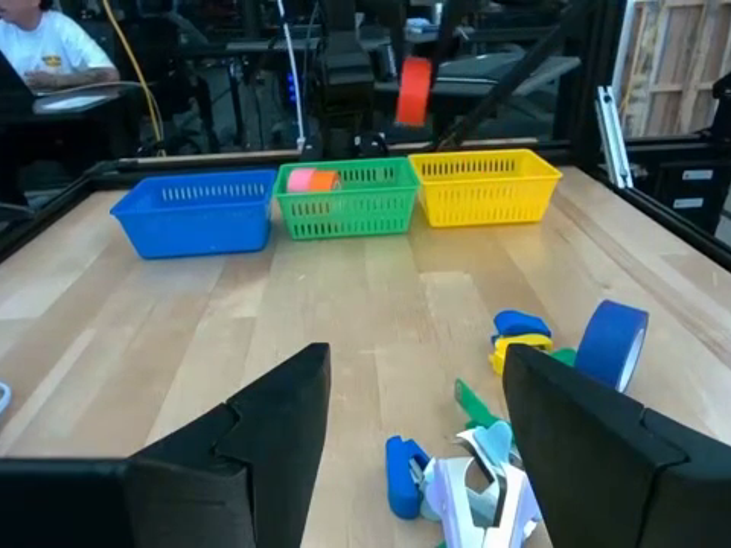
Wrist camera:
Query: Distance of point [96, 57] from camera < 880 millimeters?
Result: no
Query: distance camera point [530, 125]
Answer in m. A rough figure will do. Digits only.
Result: 0.85
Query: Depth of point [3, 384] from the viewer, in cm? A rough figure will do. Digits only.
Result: 33
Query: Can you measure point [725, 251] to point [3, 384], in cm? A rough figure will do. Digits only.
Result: 60
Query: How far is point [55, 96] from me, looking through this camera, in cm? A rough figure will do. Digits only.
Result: 201
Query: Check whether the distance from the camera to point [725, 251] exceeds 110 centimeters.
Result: no
